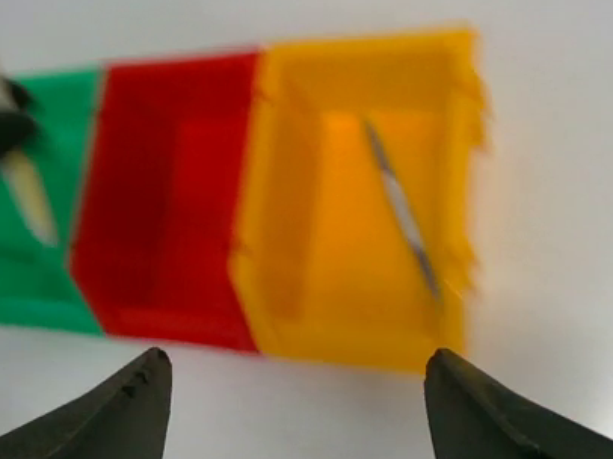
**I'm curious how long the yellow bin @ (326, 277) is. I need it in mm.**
Roughly 178 millimetres.

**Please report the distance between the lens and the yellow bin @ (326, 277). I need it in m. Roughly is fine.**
Roughly 0.38 metres.

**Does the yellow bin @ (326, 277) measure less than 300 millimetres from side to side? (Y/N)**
Y.

